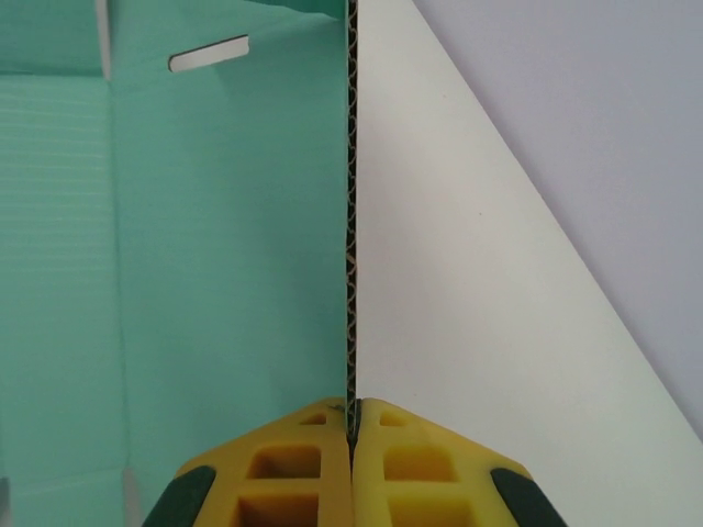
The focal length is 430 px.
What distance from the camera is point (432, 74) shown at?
435mm

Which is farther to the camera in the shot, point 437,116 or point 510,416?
point 437,116

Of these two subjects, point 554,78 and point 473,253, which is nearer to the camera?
point 473,253

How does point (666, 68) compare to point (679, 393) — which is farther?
point (679, 393)

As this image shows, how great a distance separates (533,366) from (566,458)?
74 millimetres

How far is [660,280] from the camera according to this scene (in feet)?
1.38

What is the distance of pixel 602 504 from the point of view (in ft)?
1.11

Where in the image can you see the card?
[220, 275]

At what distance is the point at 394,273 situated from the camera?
314mm

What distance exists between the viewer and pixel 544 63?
40.9 cm

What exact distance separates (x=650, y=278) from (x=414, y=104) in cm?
29.3

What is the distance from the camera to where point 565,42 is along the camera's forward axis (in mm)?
388

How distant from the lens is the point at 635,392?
416mm

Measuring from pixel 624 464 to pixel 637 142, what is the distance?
0.28 metres

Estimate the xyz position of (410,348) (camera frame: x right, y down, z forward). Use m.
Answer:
(0.039, 0.059, 0.297)

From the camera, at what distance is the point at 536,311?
1.252 feet

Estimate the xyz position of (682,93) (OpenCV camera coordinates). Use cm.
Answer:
(26.6, -13.7, 34.3)

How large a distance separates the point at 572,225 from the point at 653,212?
7.7cm
